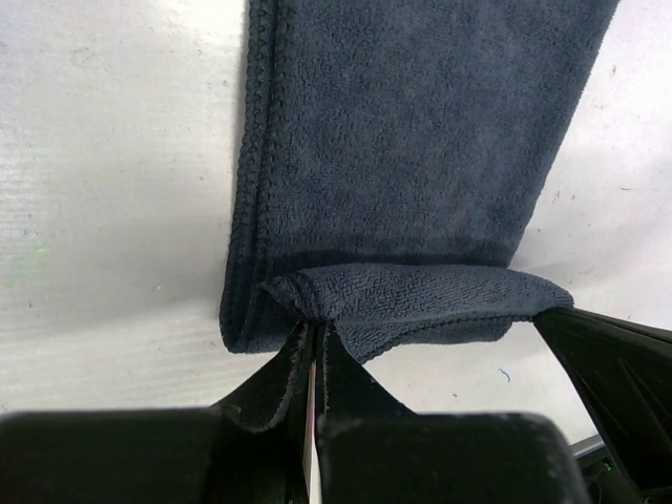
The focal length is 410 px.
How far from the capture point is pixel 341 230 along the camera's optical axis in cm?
16.5

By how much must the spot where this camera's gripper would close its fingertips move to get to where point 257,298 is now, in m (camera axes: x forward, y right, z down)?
(0.010, -0.025, -0.008)

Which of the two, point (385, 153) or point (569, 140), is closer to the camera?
point (385, 153)

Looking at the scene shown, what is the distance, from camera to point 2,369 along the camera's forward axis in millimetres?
136

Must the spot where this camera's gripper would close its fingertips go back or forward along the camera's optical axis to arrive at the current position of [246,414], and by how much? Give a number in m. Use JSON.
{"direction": "back", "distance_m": 0.079}

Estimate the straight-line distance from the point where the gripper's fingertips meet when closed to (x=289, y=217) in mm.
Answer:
40

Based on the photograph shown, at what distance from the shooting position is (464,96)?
6.31 inches

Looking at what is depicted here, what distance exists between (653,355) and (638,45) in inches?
5.76

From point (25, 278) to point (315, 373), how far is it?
0.331ft

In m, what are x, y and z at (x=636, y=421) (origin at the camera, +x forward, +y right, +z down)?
(0.172, 0.125, 0.071)

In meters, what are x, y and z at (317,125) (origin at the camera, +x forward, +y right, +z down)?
(0.141, -0.009, -0.045)

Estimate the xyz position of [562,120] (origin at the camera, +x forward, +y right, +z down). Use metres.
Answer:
(0.187, 0.101, -0.063)

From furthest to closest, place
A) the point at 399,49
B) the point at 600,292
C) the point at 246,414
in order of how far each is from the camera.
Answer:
the point at 600,292 > the point at 399,49 > the point at 246,414

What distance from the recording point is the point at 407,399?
0.25 m

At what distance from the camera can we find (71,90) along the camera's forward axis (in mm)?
111

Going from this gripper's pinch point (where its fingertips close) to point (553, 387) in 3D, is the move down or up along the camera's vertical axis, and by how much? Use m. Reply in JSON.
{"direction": "down", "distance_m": 0.084}

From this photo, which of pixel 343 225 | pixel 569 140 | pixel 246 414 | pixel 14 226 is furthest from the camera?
pixel 569 140

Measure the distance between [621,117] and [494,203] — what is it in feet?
0.30

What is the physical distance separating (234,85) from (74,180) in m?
0.06

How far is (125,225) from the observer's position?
5.23 inches

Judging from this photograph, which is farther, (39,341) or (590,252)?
(590,252)

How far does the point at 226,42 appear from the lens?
121 mm

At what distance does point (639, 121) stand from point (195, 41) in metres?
0.23

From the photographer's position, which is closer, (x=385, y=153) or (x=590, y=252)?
(x=385, y=153)

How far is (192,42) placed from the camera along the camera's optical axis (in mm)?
118

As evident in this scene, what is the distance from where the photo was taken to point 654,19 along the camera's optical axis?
192mm

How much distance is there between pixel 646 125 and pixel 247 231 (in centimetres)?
22.8
